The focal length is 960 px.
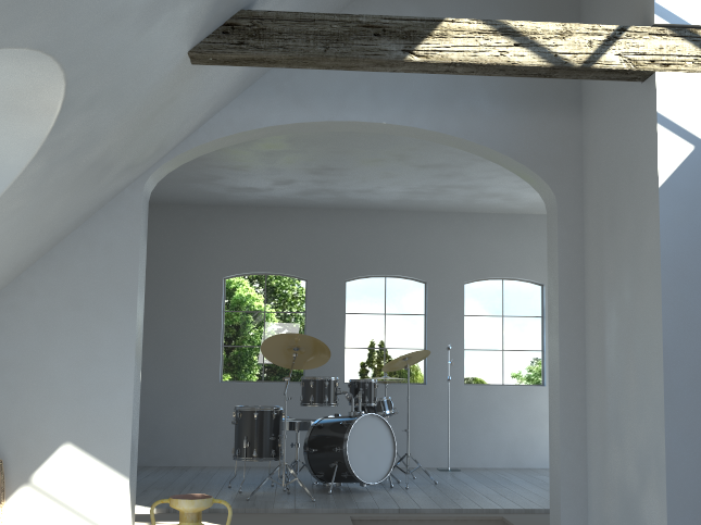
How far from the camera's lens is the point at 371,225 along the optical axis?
11192 millimetres

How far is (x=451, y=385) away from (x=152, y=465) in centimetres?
346

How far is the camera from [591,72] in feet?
16.1

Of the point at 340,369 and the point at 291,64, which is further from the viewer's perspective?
the point at 340,369

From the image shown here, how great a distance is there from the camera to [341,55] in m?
4.77

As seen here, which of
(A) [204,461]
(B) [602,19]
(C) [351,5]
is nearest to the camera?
(B) [602,19]

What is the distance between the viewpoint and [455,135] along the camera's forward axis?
19.9 ft

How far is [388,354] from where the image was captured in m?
11.1

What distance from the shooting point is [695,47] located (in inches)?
192

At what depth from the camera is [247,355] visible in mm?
11043

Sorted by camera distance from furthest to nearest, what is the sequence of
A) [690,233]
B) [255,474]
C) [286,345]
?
[255,474], [286,345], [690,233]

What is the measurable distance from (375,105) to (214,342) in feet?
18.1

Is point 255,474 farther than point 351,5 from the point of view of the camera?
Yes

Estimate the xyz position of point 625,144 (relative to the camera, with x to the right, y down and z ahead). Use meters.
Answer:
(1.52, -0.65, 5.28)

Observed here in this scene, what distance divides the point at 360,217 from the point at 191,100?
5.88 m

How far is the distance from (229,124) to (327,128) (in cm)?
64

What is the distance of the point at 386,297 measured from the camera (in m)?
11.2

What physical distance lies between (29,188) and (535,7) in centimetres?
337

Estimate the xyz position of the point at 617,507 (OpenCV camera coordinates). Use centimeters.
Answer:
(147, 135, 529)

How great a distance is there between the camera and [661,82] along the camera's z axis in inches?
190

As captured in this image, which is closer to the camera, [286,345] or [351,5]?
[351,5]

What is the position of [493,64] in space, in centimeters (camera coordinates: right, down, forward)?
(72, -100, 482)

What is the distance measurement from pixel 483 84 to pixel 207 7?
2.25 meters
